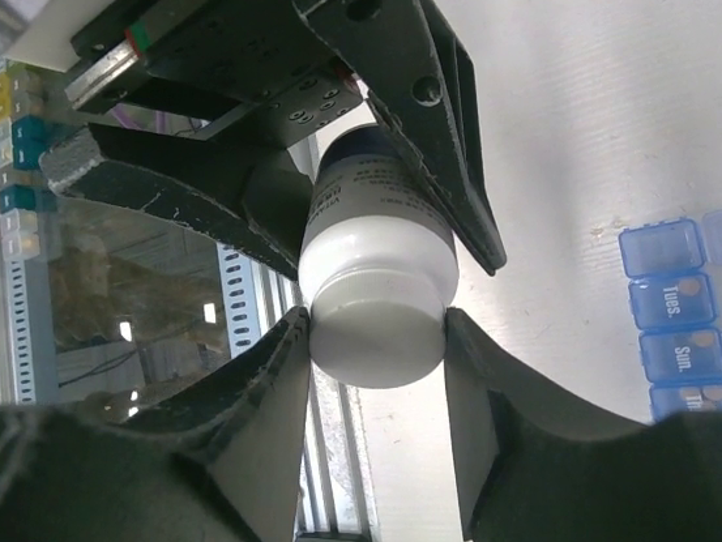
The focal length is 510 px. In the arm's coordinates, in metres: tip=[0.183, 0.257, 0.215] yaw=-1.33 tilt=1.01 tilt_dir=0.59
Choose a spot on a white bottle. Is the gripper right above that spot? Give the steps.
White bottle: at (377, 267)
Spot straight below the gripper: (379, 318)
Error right in the picture ≈ 0.006 m
Error up in the picture ≈ 0.015 m
Picture right, in the arm's axes = (cos(yaw), sin(yaw)) = (cos(-1.33), sin(-1.33)) = (0.238, -0.971)
Picture up, in the arm's axes = (-sin(yaw), cos(yaw)) = (0.971, 0.238)
Move = error right × picture right + error up × picture up = 0.006 × (0.238, -0.971) + 0.015 × (0.971, 0.238) = (0.016, -0.002) m
Target = tip + move = (0.183, 0.257) + (0.016, -0.002) = (0.199, 0.255) m
Length of the move = √(0.016² + (-0.002)²) = 0.016 m
Lined up (within 0.02 m)? 0.016 < 0.02, so yes
